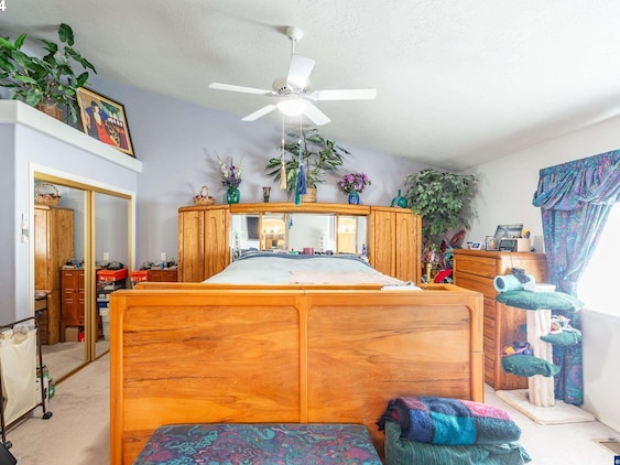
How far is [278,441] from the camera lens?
1.28 m

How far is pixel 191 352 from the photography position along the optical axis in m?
1.41

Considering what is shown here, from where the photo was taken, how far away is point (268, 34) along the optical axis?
2339mm

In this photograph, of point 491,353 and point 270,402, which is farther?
point 491,353

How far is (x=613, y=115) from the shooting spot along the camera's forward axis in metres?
2.29

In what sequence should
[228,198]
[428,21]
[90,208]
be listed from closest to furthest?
[428,21]
[90,208]
[228,198]

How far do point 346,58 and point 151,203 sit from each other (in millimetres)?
3512

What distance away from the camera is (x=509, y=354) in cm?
268

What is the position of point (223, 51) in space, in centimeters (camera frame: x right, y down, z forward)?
(-76, -159, 272)

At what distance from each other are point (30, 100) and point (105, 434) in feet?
8.99

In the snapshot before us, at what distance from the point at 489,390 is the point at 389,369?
2.01 metres

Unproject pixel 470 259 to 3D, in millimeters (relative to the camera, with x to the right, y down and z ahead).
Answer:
(1654, 277, 3216)

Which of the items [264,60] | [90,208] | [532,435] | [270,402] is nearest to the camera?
[270,402]

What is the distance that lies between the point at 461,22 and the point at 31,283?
12.0 ft

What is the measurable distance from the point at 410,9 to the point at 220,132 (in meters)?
3.37

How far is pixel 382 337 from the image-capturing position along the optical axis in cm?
146

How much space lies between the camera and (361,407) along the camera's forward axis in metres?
1.45

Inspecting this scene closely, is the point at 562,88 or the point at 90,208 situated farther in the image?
the point at 90,208

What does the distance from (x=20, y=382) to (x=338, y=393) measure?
2.31 meters

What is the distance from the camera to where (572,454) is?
200 centimetres

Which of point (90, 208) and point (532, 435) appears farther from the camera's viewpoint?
point (90, 208)

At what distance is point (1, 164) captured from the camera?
242 centimetres

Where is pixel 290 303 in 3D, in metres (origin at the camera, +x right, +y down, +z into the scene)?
(-0.09, 0.33, 1.44)
